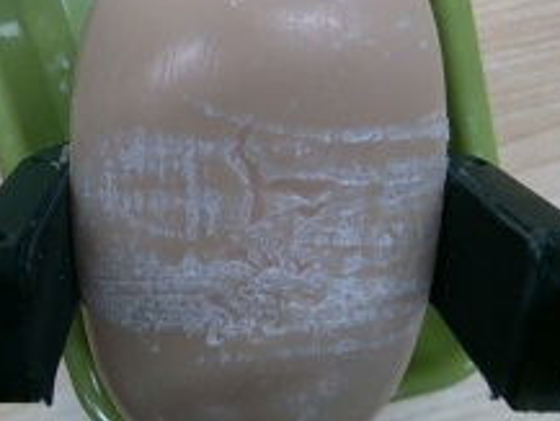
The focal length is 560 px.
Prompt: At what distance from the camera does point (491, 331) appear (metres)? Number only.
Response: 0.079

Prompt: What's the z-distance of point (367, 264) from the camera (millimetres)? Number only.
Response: 74

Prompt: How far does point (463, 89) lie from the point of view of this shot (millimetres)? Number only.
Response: 115

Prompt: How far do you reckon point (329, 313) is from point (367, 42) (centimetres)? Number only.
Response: 3.4

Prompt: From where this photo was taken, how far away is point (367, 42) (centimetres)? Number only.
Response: 6.7

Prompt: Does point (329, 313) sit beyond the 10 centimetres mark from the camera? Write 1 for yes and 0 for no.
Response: 0

